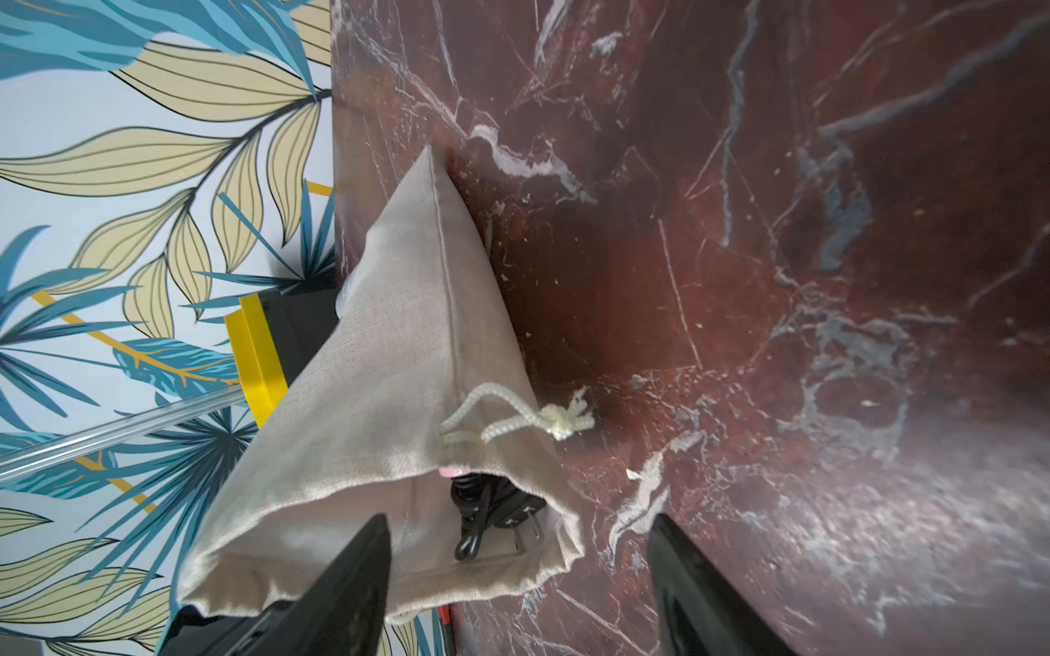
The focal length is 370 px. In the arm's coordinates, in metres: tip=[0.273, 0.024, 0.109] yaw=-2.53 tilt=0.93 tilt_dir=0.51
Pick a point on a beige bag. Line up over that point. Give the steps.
Beige bag: pixel (348, 452)
Where the gripper would land: (717, 395)
Error right in the picture ≈ -0.053 m
Error up in the picture ≈ 0.002 m
Picture right, in the arm's axes = (cos(yaw), sin(yaw)) = (cos(-2.53), sin(-2.53)) = (-0.819, -0.574)
Picture up, in the arm's axes = (-sin(yaw), cos(yaw)) = (0.574, -0.819)
Move = error right × picture right + error up × picture up = -0.053 × (-0.819, -0.574) + 0.002 × (0.574, -0.819) = (0.045, 0.029) m
New position = tip + move = (0.273, 0.024) + (0.045, 0.029) = (0.318, 0.053) m
Length of the move = √(0.045² + 0.029²) = 0.054 m
Lined up before the move (within 0.02 m)? 0.054 ≥ 0.02, so no
